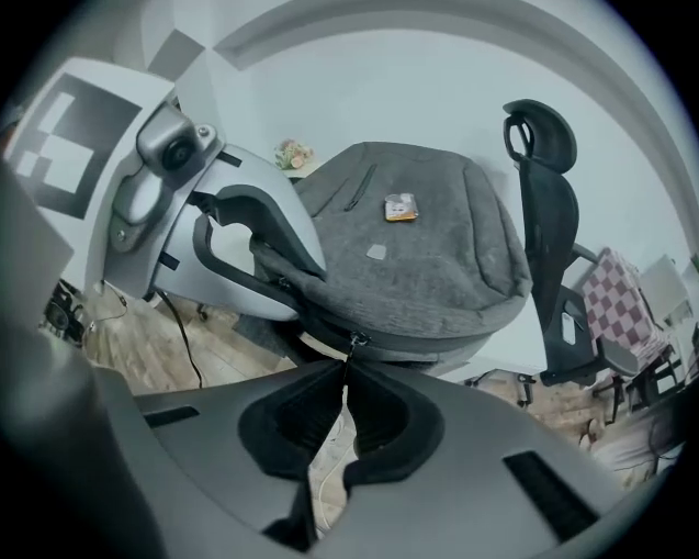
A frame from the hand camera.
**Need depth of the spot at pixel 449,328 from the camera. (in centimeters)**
Roughly 10.3 cm.

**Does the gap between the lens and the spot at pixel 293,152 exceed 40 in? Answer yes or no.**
No.

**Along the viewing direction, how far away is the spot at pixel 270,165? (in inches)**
The camera is 3.5 in from the spot at pixel 270,165.

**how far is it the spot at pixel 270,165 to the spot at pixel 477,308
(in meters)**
Around 0.178 m, point to point.

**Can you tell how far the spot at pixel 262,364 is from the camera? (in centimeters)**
The spot at pixel 262,364 sits about 89.0 cm away.

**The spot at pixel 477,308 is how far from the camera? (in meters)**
Roughly 0.107 m from the viewpoint.

